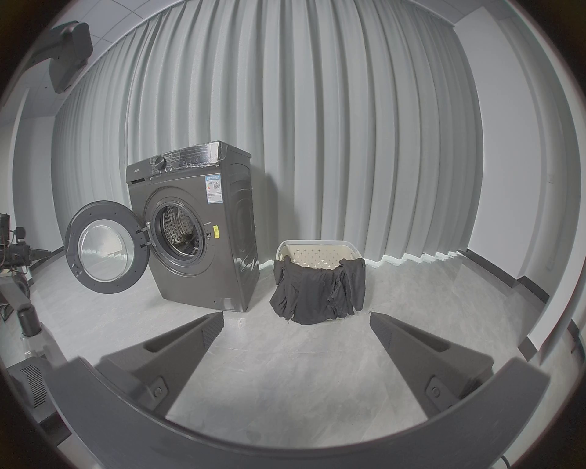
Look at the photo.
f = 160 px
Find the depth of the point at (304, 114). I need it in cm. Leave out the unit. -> 93.8
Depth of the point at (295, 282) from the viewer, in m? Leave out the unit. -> 0.628
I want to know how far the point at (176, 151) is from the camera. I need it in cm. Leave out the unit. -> 52.5
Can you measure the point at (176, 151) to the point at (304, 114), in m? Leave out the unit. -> 0.851
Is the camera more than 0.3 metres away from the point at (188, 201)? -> Yes.
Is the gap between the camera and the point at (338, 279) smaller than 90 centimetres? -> Yes.
